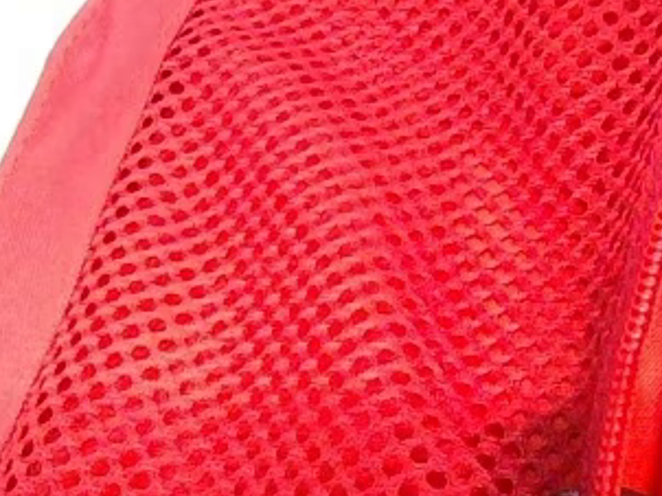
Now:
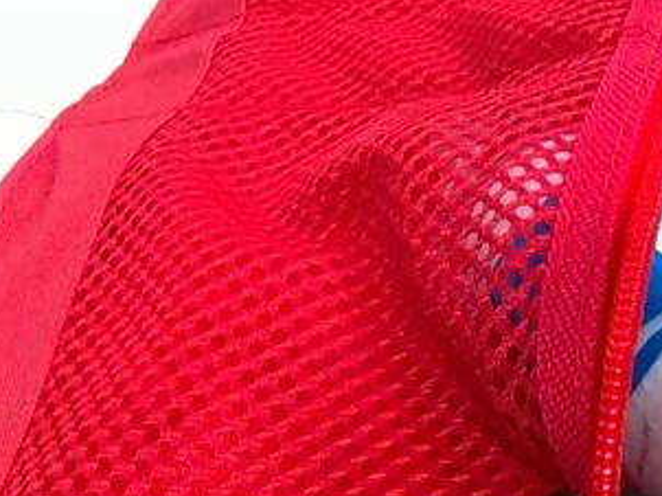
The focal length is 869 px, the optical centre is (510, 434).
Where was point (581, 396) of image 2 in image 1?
moved
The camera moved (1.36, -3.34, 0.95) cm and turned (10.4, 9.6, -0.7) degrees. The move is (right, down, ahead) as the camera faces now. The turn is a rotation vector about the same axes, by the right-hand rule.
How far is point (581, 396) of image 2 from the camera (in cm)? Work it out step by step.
Same point in image 1: it moved, so can't triangulate
Depth by eye ≈ 8.8 cm
